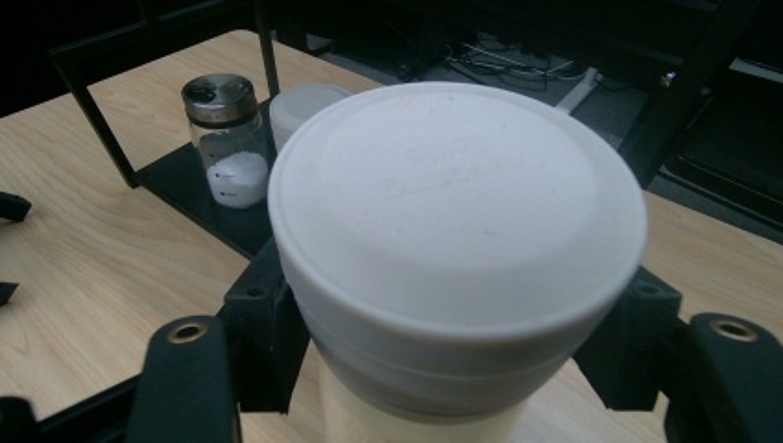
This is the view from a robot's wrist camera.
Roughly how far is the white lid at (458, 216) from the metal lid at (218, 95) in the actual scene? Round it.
Around 12in
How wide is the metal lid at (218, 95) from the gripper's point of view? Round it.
Around 2in
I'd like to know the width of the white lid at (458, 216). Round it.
Around 2in
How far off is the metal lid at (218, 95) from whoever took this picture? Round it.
Around 12in
